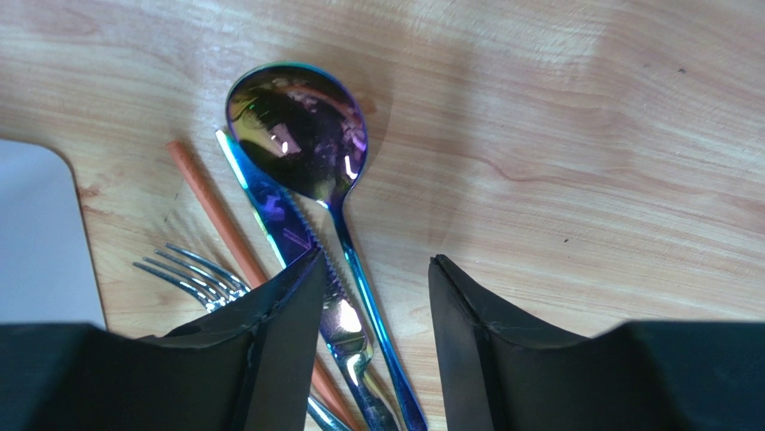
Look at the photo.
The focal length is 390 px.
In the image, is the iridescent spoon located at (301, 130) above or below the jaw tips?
The iridescent spoon located at (301, 130) appears above the jaw tips in the image.

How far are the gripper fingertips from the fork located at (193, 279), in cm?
7.8 centimetres from the fingertips.

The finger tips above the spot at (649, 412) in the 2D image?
Yes.

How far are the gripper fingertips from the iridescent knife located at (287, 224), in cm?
3.6 centimetres from the fingertips.

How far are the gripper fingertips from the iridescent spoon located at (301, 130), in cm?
5.8 centimetres from the fingertips.

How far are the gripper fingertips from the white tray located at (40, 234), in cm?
11.3 centimetres from the fingertips.

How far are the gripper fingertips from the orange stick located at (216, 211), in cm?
6.2 centimetres from the fingertips.

